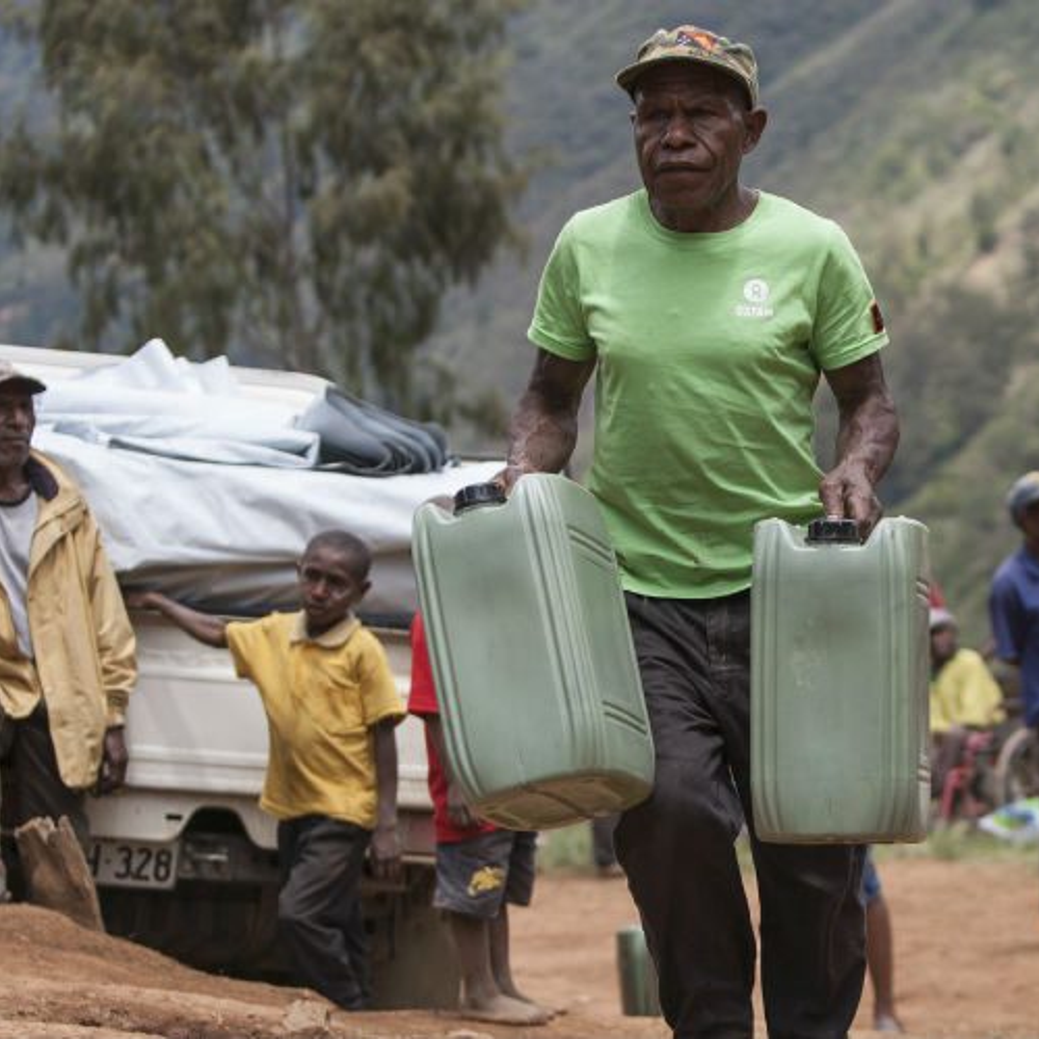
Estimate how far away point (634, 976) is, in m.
10.758
